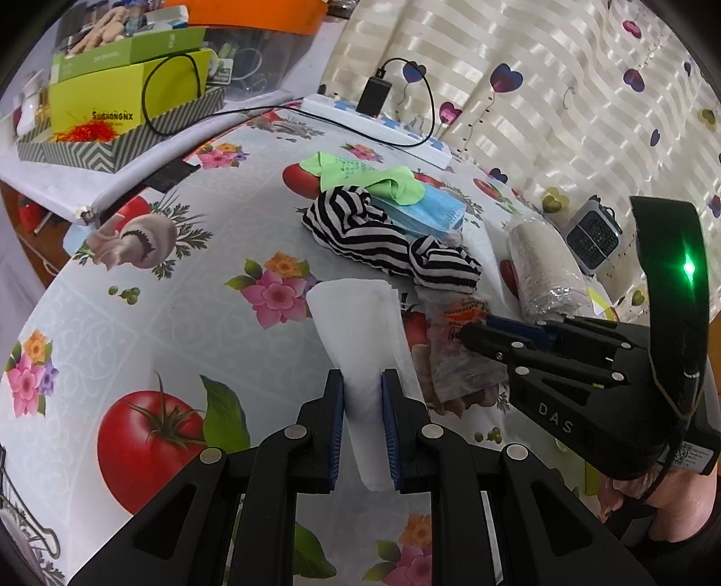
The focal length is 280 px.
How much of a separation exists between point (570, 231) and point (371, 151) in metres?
0.427

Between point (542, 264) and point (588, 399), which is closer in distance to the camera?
point (588, 399)

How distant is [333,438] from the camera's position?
3.07 inches

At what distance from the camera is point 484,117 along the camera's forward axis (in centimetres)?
40.6

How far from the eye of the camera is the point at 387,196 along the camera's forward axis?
0.218 m

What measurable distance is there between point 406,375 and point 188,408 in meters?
0.107

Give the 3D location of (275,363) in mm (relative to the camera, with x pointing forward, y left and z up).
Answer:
(137, 44, -30)

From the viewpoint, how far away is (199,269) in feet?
0.491

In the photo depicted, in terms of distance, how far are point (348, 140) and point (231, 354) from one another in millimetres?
329

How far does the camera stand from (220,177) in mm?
203

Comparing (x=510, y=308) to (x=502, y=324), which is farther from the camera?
(x=510, y=308)

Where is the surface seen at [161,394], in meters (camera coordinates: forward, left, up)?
(0.105, 0.096, -0.042)

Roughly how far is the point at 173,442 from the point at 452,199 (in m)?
0.266

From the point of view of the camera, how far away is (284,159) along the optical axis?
24.9 cm

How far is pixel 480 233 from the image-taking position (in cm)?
30.5

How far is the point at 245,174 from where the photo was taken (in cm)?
21.7

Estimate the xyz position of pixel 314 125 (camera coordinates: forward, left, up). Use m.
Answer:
(0.341, 0.066, 0.266)

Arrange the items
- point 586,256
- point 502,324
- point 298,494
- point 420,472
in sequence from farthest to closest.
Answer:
point 586,256
point 502,324
point 298,494
point 420,472

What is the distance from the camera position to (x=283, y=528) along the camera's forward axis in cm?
4.4

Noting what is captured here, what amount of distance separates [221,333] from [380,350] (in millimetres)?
83

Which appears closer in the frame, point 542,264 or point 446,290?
point 446,290

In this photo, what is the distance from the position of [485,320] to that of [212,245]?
7.56 inches

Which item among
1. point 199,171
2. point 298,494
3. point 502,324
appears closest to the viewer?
point 298,494
